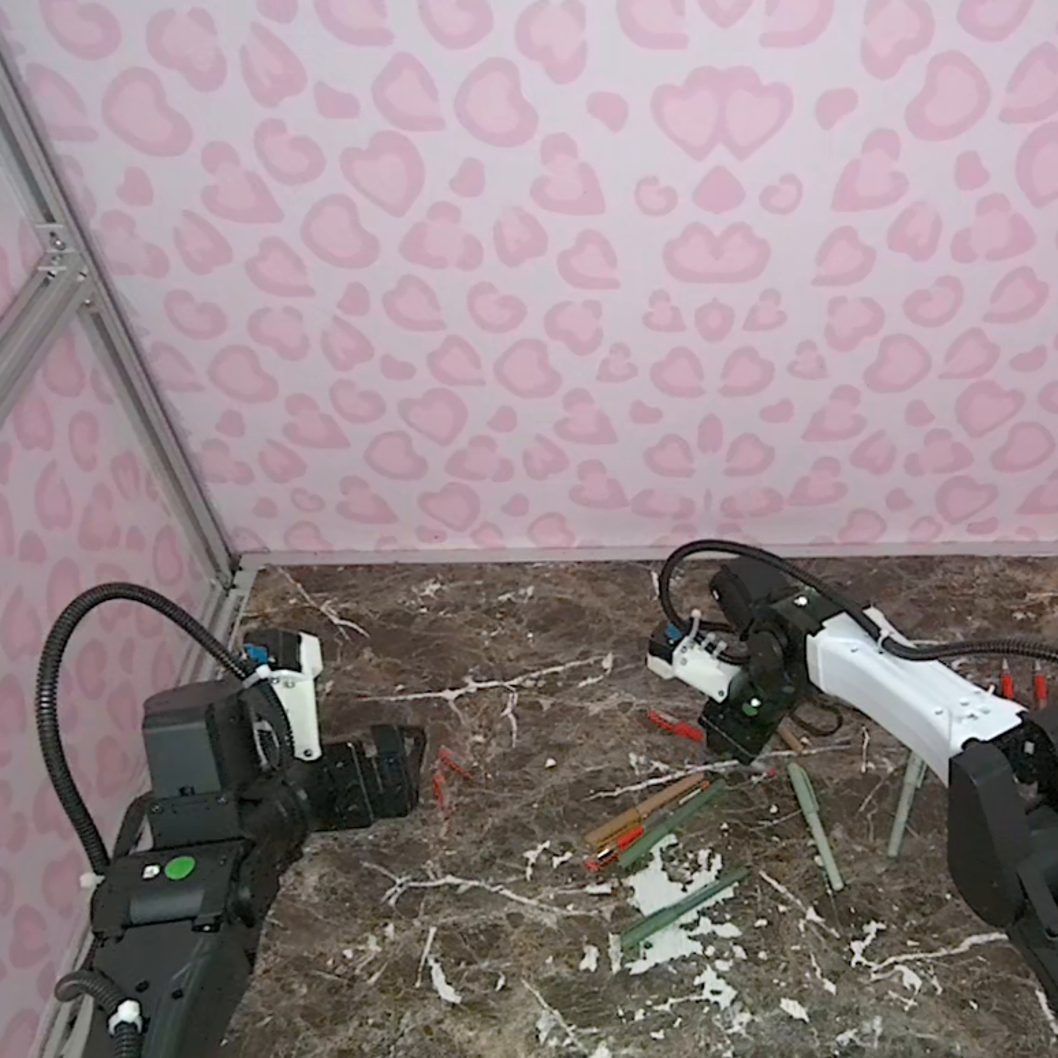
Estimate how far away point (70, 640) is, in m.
0.562
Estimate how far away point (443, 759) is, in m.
1.053
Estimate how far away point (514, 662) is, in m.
1.137
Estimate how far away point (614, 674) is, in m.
1.122
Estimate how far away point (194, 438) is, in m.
1.137
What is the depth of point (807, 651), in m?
0.798
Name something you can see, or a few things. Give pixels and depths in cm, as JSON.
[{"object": "red pen in cluster", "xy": [603, 857], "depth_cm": 97.2}, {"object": "brown pen in cluster", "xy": [700, 781], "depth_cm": 102.3}, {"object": "green pen front", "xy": [736, 876], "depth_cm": 96.0}, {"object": "green pen in cluster", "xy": [670, 822], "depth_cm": 99.5}, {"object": "green pen", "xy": [801, 779], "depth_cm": 102.5}]
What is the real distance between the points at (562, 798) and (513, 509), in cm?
38.3
